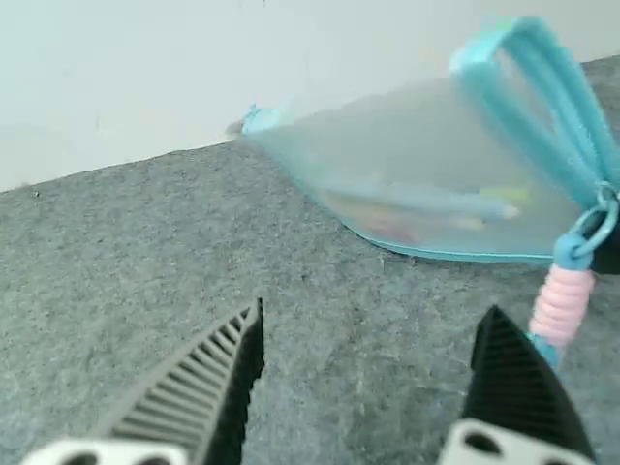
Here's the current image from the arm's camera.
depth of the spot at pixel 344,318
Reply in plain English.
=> The distance from the camera to the spot at pixel 344,318 is 295 mm.
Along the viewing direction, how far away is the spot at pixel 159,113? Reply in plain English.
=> The distance between the lens and the spot at pixel 159,113 is 472 mm.
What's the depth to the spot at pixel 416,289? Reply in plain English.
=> From the lens, the spot at pixel 416,289 is about 302 mm away.
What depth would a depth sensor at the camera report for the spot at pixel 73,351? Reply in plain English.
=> Seen from the camera, the spot at pixel 73,351 lies at a depth of 313 mm.
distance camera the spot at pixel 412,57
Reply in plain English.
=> The z-distance from the camera to the spot at pixel 412,57 is 476 mm.
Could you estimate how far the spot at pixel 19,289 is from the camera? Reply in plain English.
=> The distance between the lens and the spot at pixel 19,289 is 370 mm.
